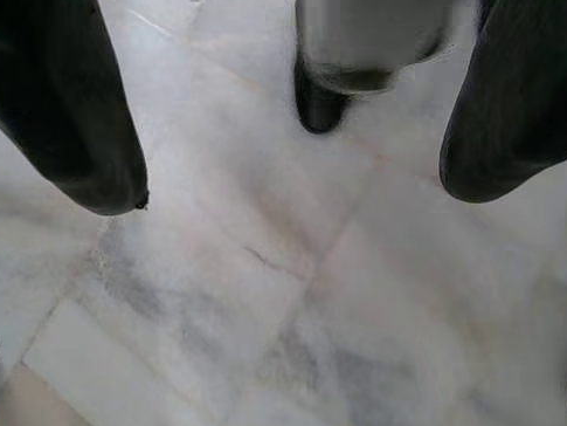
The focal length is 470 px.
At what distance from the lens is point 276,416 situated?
0.65m

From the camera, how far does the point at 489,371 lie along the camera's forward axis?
0.66 m

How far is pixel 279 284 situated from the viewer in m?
0.64

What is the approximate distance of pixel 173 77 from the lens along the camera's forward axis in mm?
646

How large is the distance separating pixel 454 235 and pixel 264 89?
1.070ft

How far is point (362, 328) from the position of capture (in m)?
0.65

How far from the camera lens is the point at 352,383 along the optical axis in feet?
2.13

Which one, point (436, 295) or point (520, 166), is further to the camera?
point (436, 295)

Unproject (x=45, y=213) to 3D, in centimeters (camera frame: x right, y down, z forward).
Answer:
(-33.4, 0.1, 64.5)

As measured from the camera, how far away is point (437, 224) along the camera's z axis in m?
0.65

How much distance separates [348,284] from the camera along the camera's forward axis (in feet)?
2.13

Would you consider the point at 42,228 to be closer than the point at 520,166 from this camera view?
No

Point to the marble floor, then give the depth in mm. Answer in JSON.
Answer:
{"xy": [242, 302], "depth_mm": 642}

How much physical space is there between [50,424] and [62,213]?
0.975 feet

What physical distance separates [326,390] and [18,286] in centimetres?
45.9

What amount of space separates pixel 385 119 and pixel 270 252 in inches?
9.25

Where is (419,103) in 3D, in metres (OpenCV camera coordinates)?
(0.181, -0.146, 0.645)
